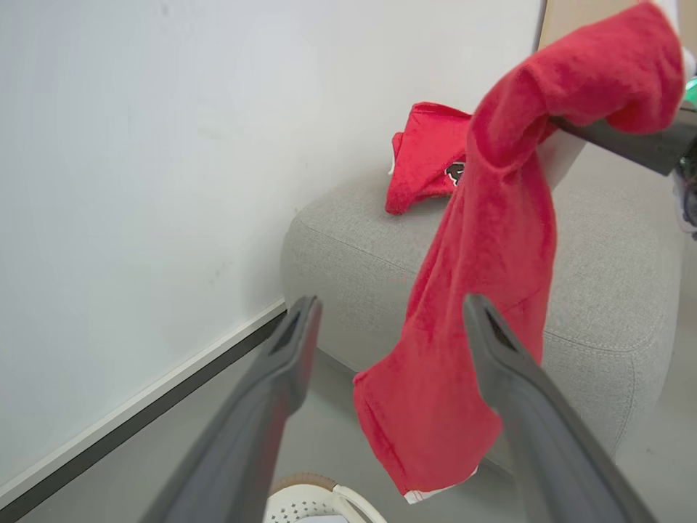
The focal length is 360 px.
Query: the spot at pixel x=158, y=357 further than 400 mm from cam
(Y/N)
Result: Y
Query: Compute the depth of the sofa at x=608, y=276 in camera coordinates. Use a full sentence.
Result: The distance from the camera to the sofa at x=608, y=276 is 381 mm.
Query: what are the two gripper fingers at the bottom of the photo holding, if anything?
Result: they're spread apart and don't seem to be holding anything.
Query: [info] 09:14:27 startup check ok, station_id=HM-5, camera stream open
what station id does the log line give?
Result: the station id is HM-5.
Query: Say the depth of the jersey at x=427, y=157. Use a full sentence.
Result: The distance from the camera to the jersey at x=427, y=157 is 507 mm.
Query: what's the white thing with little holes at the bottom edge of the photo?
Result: it looks like a white plastic basket with a handle.
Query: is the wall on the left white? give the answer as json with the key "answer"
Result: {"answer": "yes"}
